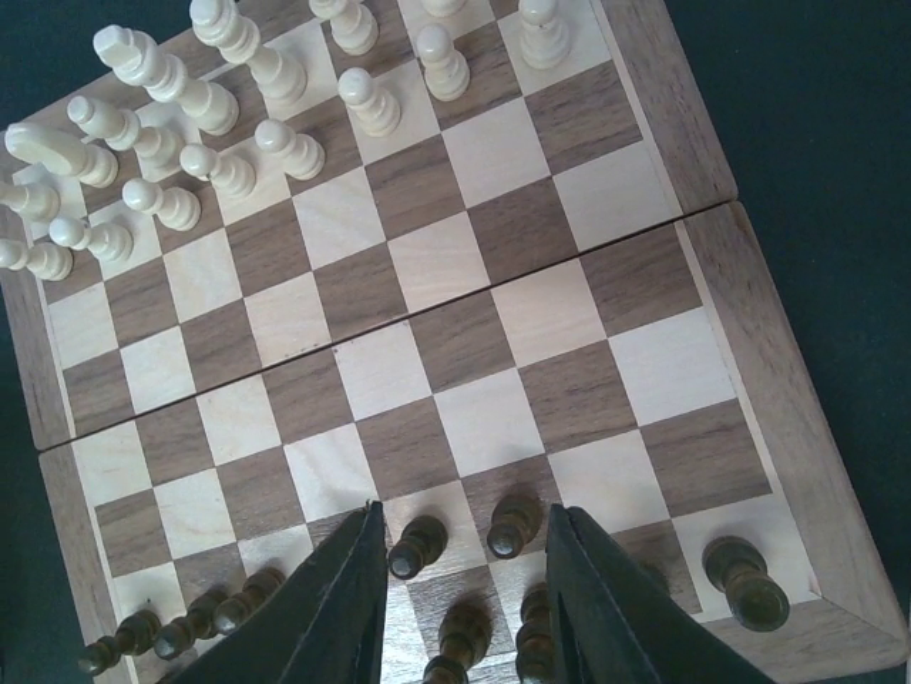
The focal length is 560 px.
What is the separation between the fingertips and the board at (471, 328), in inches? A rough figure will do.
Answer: roughly 4 inches
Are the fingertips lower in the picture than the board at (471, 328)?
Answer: yes
